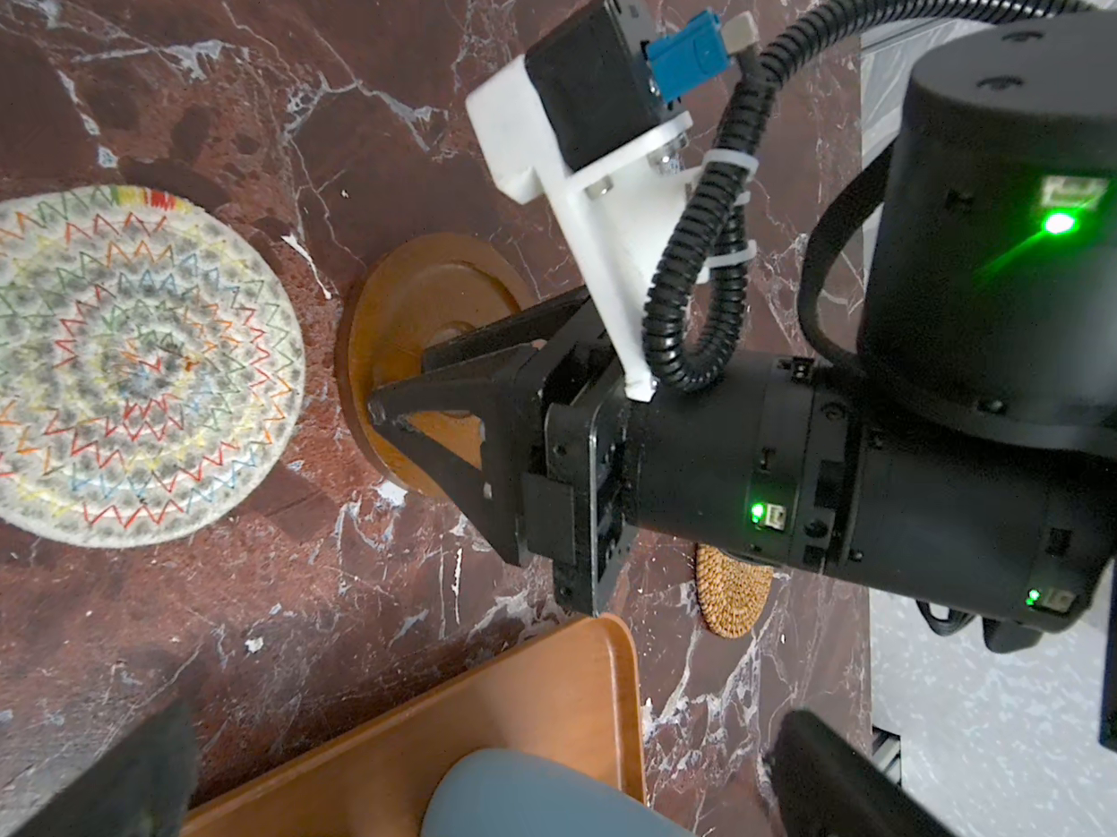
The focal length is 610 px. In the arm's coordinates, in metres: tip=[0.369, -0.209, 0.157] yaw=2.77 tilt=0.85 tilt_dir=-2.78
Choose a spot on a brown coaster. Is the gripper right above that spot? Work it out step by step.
Brown coaster: at (731, 581)
Going straight down, the gripper lands at: (196, 584)
Offset right in the image ≈ 0.355 m
Offset up in the image ≈ -0.048 m
Image right, in the arm's axes = (cos(yaw), sin(yaw)) = (cos(2.77), sin(2.77)) = (-0.932, 0.363)
Image up, in the arm's axes = (-sin(yaw), cos(yaw)) = (-0.363, -0.932)
Move = offset right * image right + offset up * image up = 0.355 * (-0.932, 0.363) + (-0.048) * (-0.363, -0.932) = (-0.313, 0.174) m
Goal = tip + move = (0.369, -0.209) + (-0.313, 0.174) = (0.056, -0.035) m
Length of the move = sqrt((-0.313)^2 + 0.174^2) = 0.358 m
Lined up (within 0.02 m)? 0.358 >= 0.02, so no
